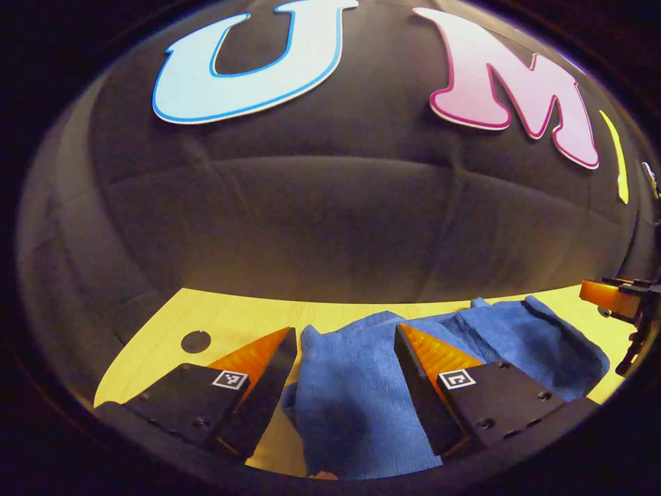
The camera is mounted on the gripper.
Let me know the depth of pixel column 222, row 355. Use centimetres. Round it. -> 26 cm
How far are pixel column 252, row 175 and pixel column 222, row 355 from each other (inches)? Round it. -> 11 in
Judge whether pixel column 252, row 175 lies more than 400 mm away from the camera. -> No
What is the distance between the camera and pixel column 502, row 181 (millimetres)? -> 224 mm
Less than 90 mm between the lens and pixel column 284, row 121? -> No
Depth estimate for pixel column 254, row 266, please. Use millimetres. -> 337 mm
